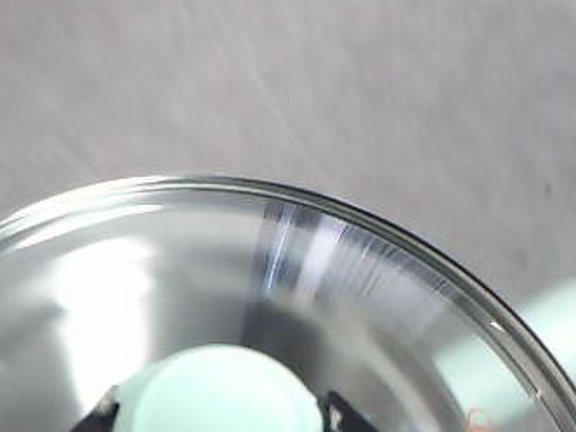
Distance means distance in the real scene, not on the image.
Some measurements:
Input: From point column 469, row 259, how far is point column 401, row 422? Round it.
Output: Roughly 27cm in a straight line.
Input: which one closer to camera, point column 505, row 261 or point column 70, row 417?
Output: The closer one is point column 70, row 417.
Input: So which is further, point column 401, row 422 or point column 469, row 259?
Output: Point column 469, row 259 is further.
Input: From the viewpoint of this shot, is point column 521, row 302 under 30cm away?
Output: nope
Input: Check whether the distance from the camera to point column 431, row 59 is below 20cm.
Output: nope
